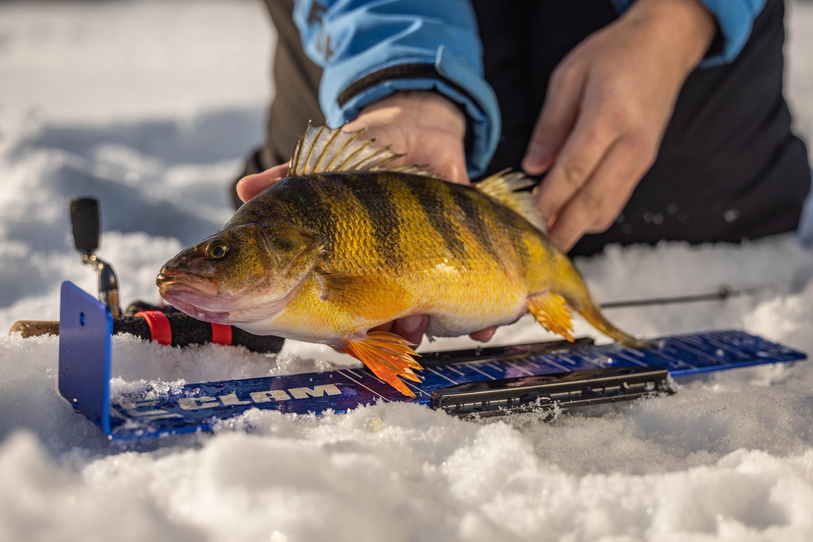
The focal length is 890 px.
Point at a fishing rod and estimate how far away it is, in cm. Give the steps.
Location: (683, 299)
Edge pixels: (601, 306), (762, 287)
Apparent span = √((762 - 601)² + (306 - 287)²) = 162 px
Actual span ≈ 13.0 cm
Distance from the camera = focal length · actual span / apparent span = 890 · 13.0 / 162 = 71.4 cm
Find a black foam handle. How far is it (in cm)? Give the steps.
Location: (196, 332)
Edge pixels: (113, 321), (280, 343)
Apparent span = √((280 - 113)² + (343 - 321)²) = 168 px
Actual span ≈ 9.5 cm
Distance from the camera = focal length · actual span / apparent span = 890 · 9.5 / 168 = 50.3 cm
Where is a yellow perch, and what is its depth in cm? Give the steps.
Location: (380, 257)
Edge pixels: (169, 261), (649, 346)
Apparent span = √((649 - 169)² + (346 - 261)²) = 487 px
Actual span ≈ 26.5 cm
Distance from the camera = focal length · actual span / apparent span = 890 · 26.5 / 487 = 48.4 cm
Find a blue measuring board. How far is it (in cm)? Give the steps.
Location: (361, 380)
Edge pixels: (59, 385), (805, 357)
Apparent span = √((805 - 59)² + (385 - 357)²) = 747 px
Actual span ≈ 39.7 cm
Distance from the camera = focal length · actual span / apparent span = 890 · 39.7 / 747 = 47.3 cm
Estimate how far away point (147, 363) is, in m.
0.48
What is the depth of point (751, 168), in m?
0.82
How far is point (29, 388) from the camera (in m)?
0.44
